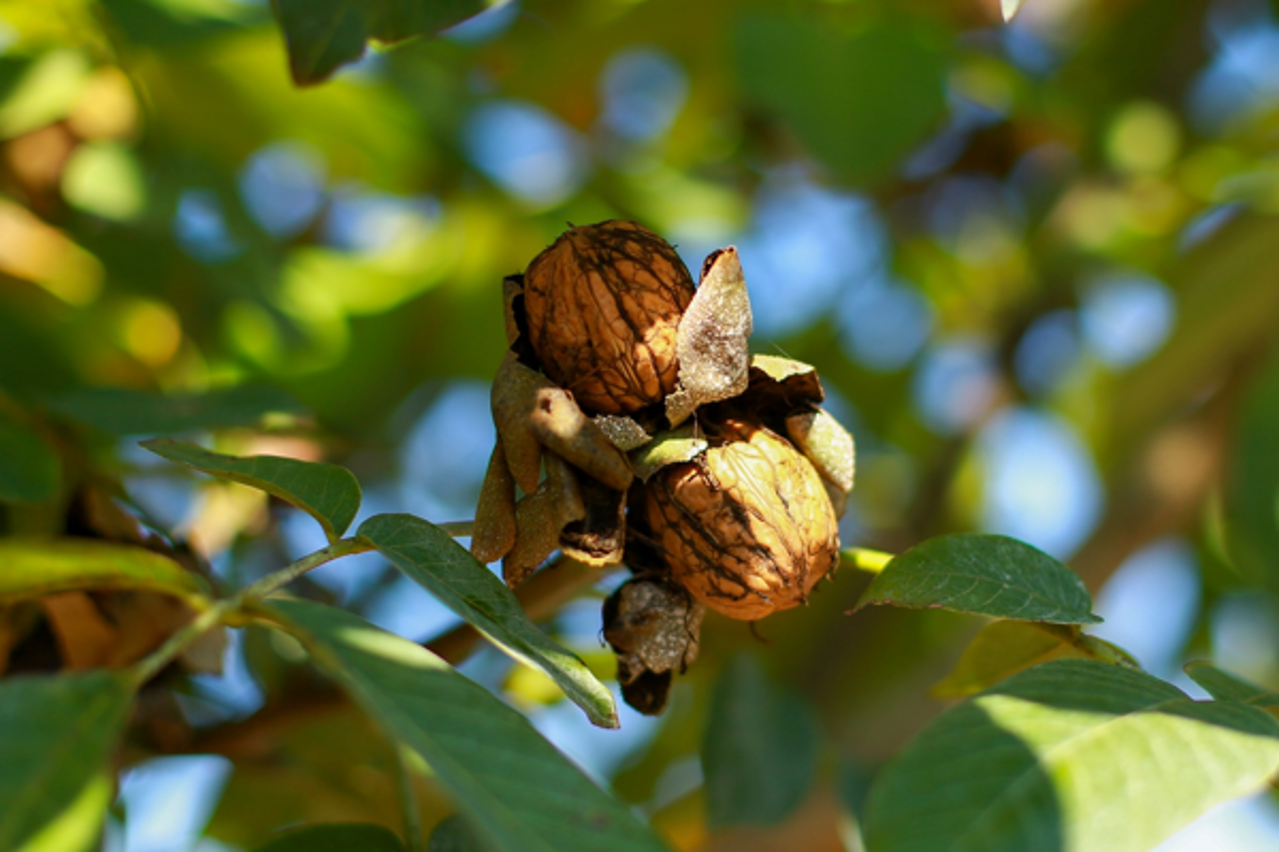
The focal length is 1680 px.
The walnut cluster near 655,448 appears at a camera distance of 0.30 meters.
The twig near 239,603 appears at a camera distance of 0.26 meters.
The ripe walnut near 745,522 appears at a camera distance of 0.30 meters.
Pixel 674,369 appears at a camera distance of 0.30 meters.
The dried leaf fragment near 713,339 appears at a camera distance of 0.30 meters.
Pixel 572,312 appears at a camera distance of 0.30 meters.
